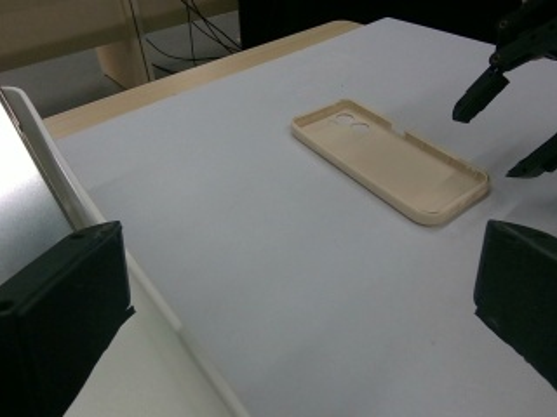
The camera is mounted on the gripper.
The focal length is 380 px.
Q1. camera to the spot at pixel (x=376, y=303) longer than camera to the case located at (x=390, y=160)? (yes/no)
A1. No

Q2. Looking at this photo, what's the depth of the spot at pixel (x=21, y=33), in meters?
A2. 1.320

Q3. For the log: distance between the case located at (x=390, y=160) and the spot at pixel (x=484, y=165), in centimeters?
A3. 8.0

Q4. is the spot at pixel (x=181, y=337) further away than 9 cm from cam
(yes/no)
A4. Yes

